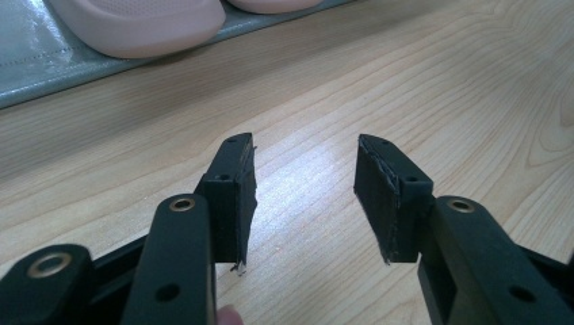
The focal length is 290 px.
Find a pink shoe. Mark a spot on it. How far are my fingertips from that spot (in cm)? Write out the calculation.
Where the fingertips would meet: pixel (313, 167), depth ~ 11.2 cm
Pink shoe: pixel (131, 29), depth ~ 15.3 cm
Ahead = object depth - fingertip depth = 15.3 - 11.2 = 4.1 cm
Right of the fingertips ~ -9.1 cm
Down from the fingertips ~ -7.2 cm
Distance = sqrt(ahead**2 + right**2 + down**2) = sqrt(4.1**2 + (-9.1)**2 + (-7.2)**2) = 12.3 cm
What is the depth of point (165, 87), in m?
0.18
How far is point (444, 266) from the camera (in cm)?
6.8
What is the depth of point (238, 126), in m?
0.17
